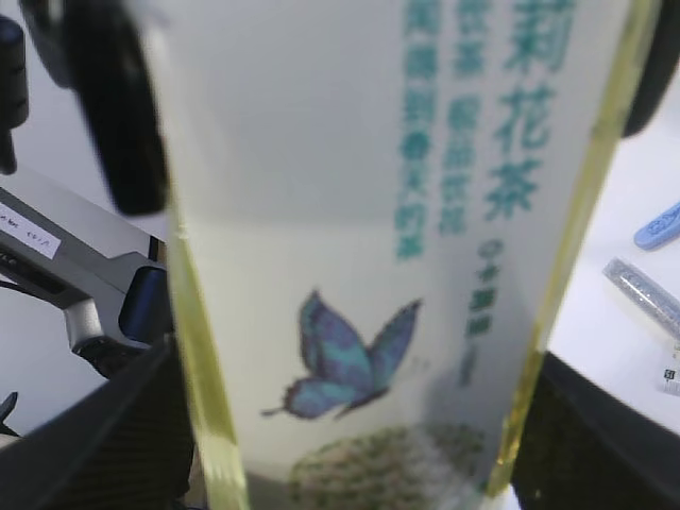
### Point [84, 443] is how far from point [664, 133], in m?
Point [84, 443] lies at a distance from point [664, 133] of about 0.432 m.

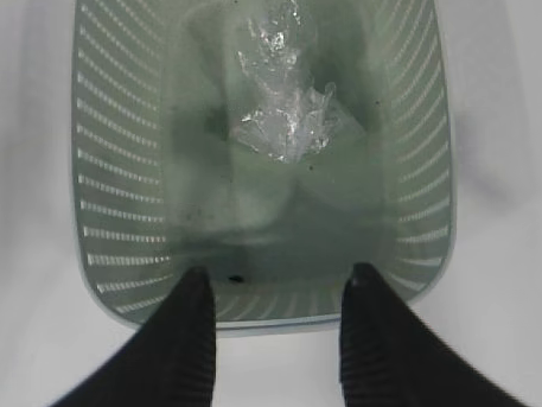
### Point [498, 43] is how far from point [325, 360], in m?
Point [498, 43] lies at a distance from point [325, 360] of about 0.197 m.

